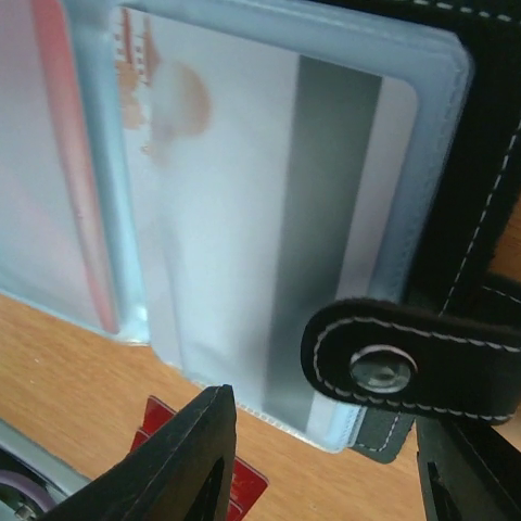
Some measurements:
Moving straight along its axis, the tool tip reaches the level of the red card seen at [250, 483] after 31 mm.
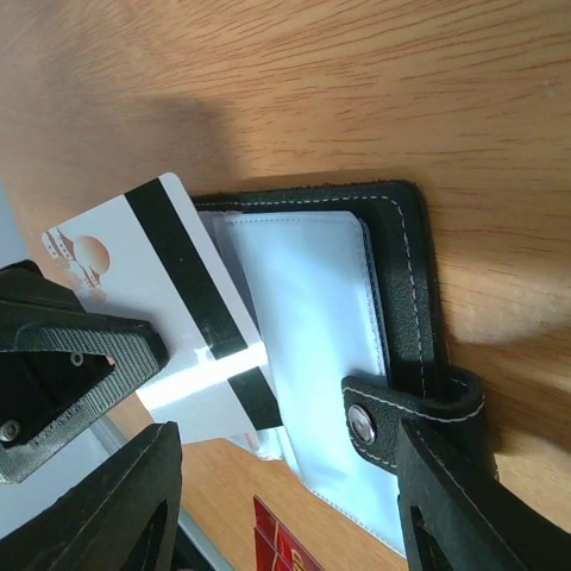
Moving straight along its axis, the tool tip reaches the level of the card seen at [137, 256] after 54 mm.
